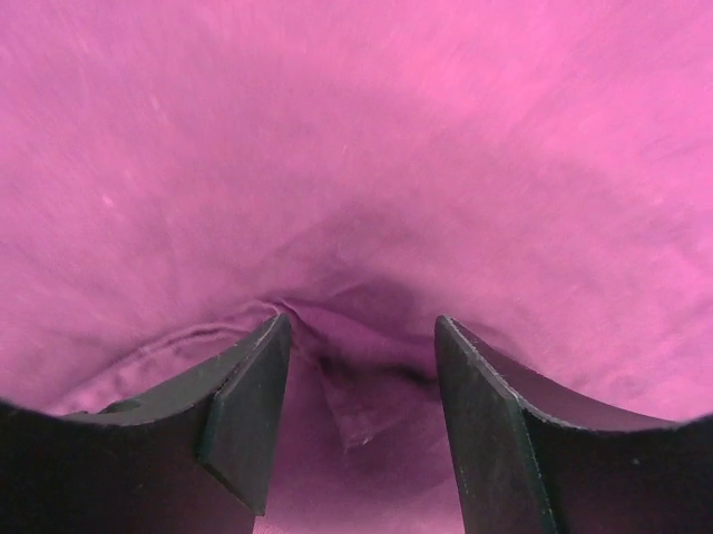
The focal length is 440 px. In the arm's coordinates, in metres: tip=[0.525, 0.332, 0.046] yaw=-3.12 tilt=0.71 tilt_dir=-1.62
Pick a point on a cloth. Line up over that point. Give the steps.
Cloth: pixel (364, 167)
Spot straight below the gripper: (358, 312)
Gap right in the image ≈ 0.001 m
Gap up in the image ≈ 0.054 m
Image right, in the arm's axes = (cos(yaw), sin(yaw)) = (cos(-3.12), sin(-3.12)) = (-1.000, -0.022)
Image up, in the arm's axes = (-sin(yaw), cos(yaw)) = (0.022, -1.000)
Move = gap right * image right + gap up * image up = 0.001 * (-1.000, -0.022) + 0.054 * (0.022, -1.000) = (0.000, -0.054) m
Goal = tip + move = (0.525, 0.332) + (0.000, -0.054) = (0.525, 0.278) m
Distance to move = sqrt(0.000^2 + (-0.054)^2) = 0.054 m
Lined up before the move (within 0.02 m)? 0.054 >= 0.02, so no
